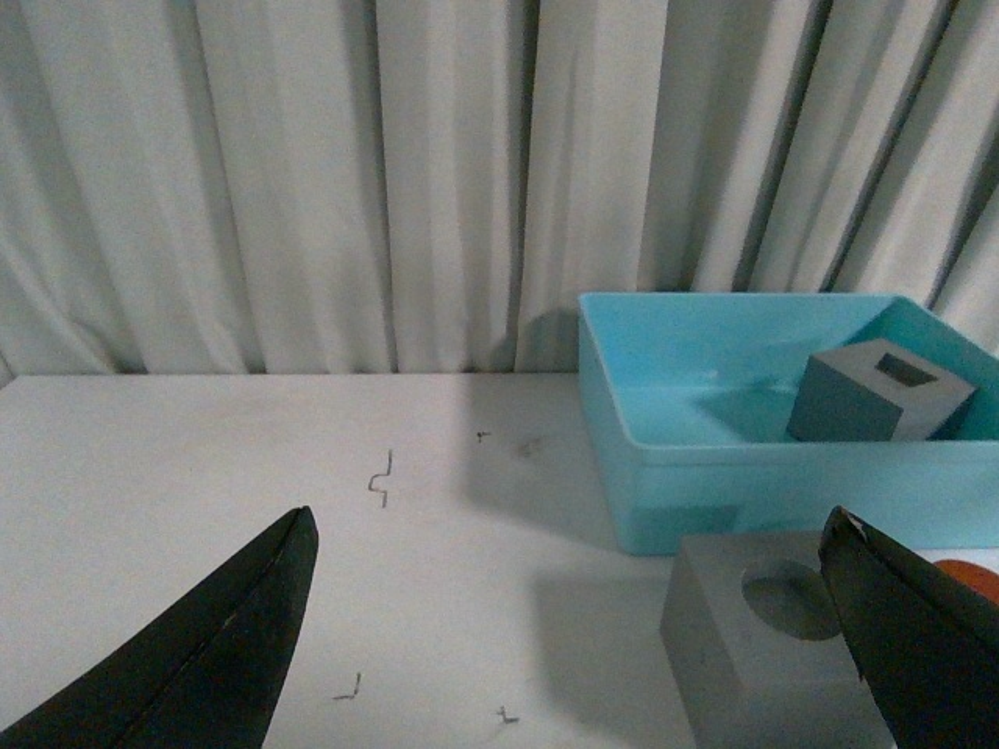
What is the distance that the fingertips are from the round-recess cube at pixel (767, 624) (inches)? No need to be exact. Leave out the unit.
10
